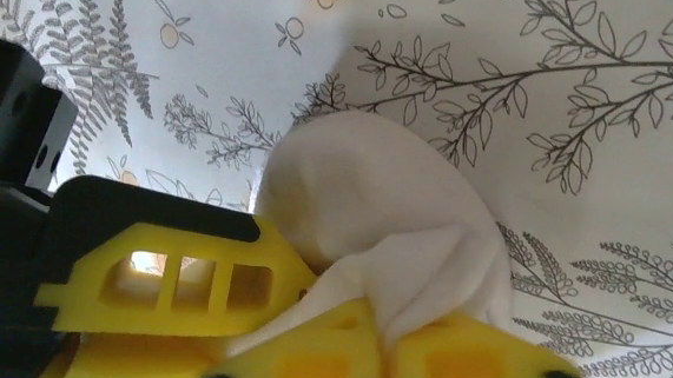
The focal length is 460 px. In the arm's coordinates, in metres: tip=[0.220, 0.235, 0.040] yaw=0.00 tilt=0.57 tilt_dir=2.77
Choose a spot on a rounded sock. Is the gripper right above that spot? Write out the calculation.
Rounded sock: at (365, 181)
Going straight down, the gripper lands at: (443, 260)
Gap right in the picture: about -0.013 m
Gap up in the picture: about 0.023 m
Picture right, in the arm's axes = (cos(yaw), sin(yaw)) = (cos(0.00), sin(0.00)) = (1.000, 0.000)
Picture up, in the arm's axes = (-sin(yaw), cos(yaw)) = (0.000, 1.000)
Move = gap right * picture right + gap up * picture up = -0.013 * (1.000, 0.000) + 0.023 * (0.000, 1.000) = (-0.013, 0.023) m
Goal = tip + move = (0.220, 0.235) + (-0.013, 0.023) = (0.207, 0.258) m
Length of the move = sqrt((-0.013)^2 + 0.023^2) = 0.026 m
Lined up (within 0.02 m)? 0.026 >= 0.02, so no
